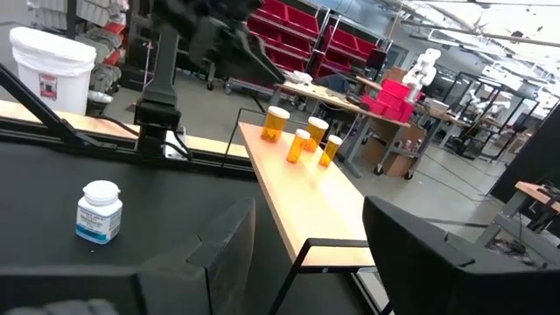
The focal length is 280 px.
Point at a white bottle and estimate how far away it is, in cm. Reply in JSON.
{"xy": [100, 205], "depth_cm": 38.4}
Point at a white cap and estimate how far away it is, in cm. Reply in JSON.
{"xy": [313, 121], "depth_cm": 60.9}
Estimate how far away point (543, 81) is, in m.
4.564
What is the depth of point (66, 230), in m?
0.408
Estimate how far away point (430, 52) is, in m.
3.074
